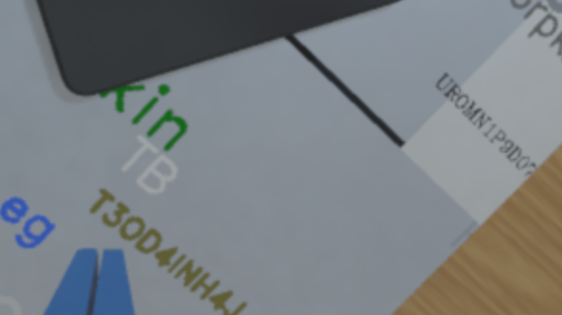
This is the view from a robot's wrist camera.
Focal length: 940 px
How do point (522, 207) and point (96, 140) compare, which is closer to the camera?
Point (96, 140)
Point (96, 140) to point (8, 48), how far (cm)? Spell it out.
Five centimetres
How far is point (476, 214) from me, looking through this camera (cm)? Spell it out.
Forty-two centimetres
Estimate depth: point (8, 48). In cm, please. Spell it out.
Thirty-four centimetres
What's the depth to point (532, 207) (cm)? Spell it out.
One hundred forty centimetres
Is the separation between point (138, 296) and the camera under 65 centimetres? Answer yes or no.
Yes
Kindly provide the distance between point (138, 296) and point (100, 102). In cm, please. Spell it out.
Nine centimetres
